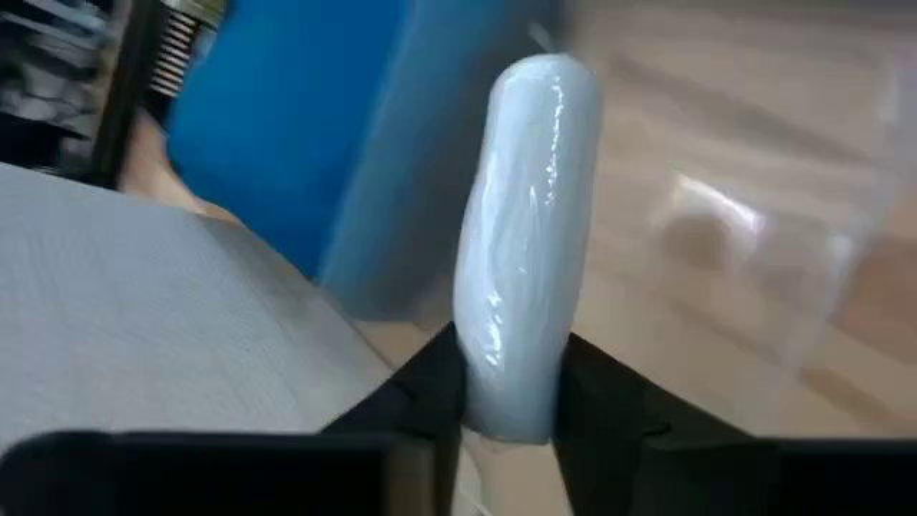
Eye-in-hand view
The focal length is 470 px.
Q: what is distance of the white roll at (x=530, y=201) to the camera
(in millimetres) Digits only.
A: 83
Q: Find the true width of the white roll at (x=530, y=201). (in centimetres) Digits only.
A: 2.3
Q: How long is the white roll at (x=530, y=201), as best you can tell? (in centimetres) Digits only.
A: 7.0
